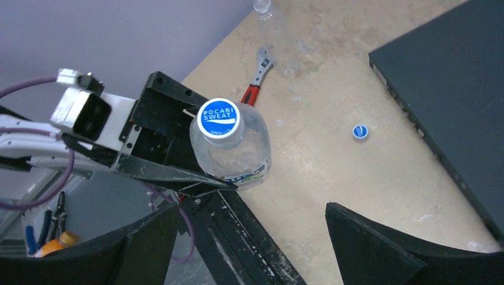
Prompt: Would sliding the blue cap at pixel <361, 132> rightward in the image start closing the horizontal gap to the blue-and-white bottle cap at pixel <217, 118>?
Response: no

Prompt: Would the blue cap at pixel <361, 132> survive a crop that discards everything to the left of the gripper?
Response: yes

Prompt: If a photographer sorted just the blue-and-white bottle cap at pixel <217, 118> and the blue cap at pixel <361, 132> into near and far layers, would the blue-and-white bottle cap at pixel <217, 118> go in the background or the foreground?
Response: the foreground

